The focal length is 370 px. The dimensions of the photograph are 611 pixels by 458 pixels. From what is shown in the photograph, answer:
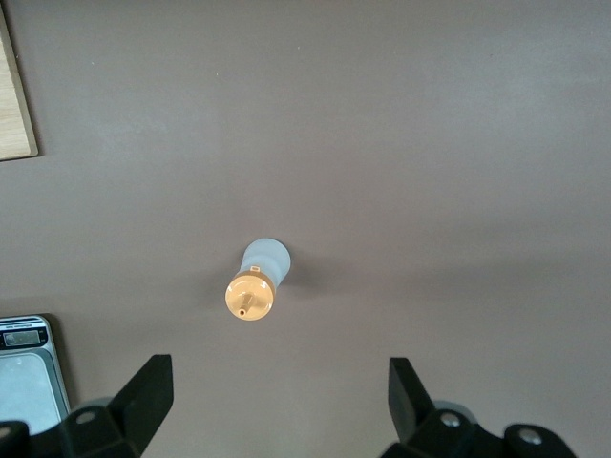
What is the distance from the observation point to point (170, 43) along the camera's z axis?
506 millimetres

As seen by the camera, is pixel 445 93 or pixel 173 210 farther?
pixel 173 210

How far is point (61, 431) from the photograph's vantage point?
0.10m

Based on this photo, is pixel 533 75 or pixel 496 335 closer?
pixel 533 75

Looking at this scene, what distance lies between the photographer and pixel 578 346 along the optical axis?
572 mm

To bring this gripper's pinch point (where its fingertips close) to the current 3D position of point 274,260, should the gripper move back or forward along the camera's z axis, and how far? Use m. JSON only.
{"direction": "forward", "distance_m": 0.325}

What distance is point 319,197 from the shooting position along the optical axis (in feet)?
1.77

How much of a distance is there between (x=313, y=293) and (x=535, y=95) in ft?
1.38

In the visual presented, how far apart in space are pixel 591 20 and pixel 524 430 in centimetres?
60.3

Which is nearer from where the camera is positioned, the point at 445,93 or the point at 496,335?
the point at 445,93

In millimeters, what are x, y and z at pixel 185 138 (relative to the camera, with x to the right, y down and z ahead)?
(-175, -132, 529)

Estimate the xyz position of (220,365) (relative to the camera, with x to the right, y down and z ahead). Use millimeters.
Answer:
(-142, 219, 595)

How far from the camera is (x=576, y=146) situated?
0.52 m

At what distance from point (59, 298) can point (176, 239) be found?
0.714ft

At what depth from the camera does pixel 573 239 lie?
0.54m

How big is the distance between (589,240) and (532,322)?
5.76 inches

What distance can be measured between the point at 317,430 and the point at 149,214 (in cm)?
44.3

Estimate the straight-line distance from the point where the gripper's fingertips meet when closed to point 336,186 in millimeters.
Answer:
396

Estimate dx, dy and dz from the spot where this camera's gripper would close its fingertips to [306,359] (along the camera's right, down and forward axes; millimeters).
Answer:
(9, 146, 424)

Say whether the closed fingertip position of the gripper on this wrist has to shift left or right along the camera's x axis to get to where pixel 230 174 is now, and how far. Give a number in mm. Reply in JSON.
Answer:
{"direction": "left", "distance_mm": 102}

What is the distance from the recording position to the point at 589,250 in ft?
1.78

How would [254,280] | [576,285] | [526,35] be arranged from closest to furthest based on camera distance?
[254,280], [526,35], [576,285]

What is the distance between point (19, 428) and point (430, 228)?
0.51 metres

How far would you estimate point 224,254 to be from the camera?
1.836 feet

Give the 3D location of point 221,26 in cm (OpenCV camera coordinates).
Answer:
(-11.7, -27.9, 50.0)

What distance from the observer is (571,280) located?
0.55 meters

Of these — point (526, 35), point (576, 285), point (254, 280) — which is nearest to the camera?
point (254, 280)
